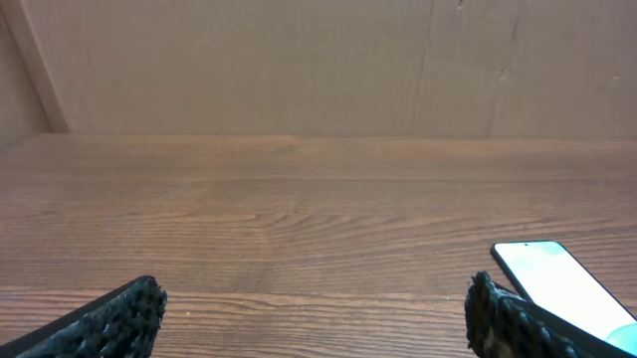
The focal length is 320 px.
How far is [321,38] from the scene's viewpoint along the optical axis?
0.54 meters

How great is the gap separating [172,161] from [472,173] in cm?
47.8

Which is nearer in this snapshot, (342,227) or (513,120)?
(342,227)

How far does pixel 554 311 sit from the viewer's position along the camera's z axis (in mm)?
274

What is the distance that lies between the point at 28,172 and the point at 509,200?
0.72m

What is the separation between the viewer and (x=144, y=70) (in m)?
0.57

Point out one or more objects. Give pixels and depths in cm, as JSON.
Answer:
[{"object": "brown cardboard wall", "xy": [318, 60], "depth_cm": 55.7}]

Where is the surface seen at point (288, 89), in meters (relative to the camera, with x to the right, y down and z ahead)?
(-0.056, -0.163, 0.582)

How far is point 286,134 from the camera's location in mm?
623

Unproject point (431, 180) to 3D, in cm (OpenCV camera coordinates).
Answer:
(16.6, 0.1, 47.8)

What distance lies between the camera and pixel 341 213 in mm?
408

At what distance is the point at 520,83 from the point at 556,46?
7.5 cm

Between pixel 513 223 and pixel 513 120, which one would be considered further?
pixel 513 120

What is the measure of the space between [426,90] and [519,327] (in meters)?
0.56

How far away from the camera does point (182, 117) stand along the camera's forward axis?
2.016 feet

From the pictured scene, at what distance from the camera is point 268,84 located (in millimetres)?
579

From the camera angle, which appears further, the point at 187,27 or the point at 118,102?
the point at 118,102

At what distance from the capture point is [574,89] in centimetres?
57.0
